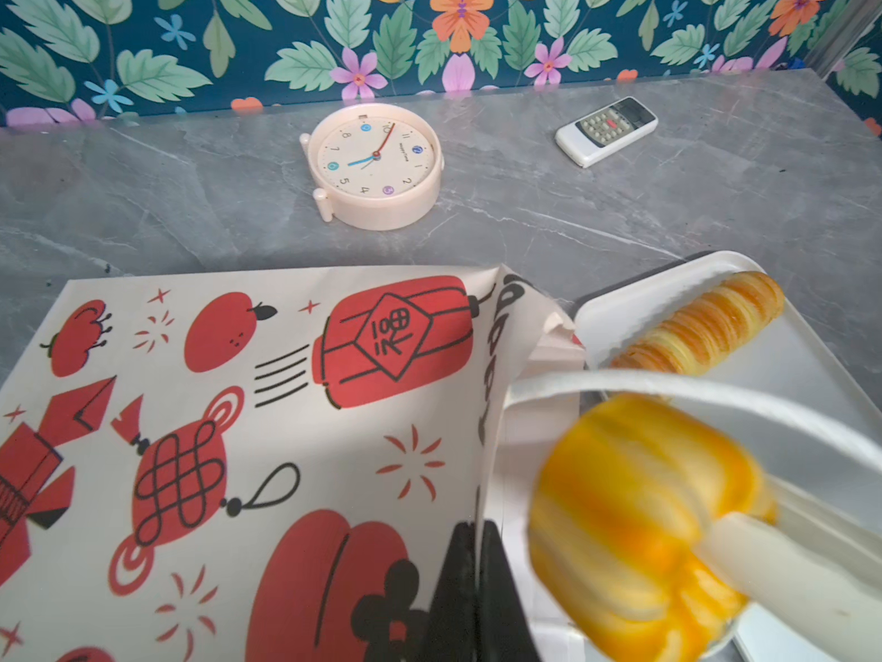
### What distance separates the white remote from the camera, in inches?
about 17.0 inches

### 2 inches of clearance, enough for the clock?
no

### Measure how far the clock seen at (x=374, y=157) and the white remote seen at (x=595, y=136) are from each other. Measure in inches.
about 9.9 inches

